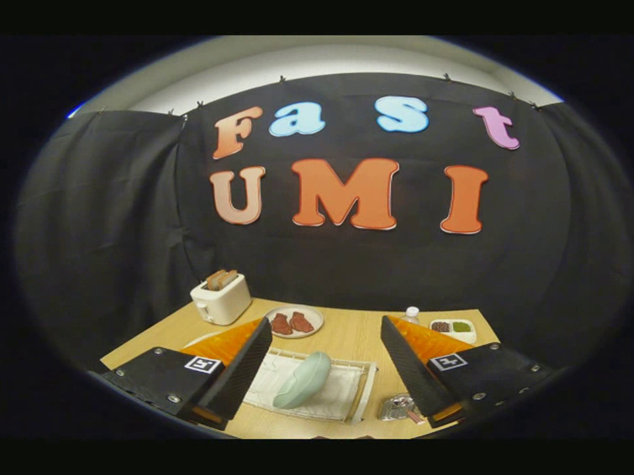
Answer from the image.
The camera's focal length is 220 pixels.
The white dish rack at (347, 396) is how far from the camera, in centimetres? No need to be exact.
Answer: 35 centimetres.
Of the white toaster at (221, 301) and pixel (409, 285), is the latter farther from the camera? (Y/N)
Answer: Y.
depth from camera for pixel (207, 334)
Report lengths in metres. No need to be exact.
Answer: 0.56 metres.
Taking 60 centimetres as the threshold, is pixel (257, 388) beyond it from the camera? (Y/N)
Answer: N.
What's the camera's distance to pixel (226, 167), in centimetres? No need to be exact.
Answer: 85 centimetres.
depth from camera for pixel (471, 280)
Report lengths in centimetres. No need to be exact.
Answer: 66 centimetres.
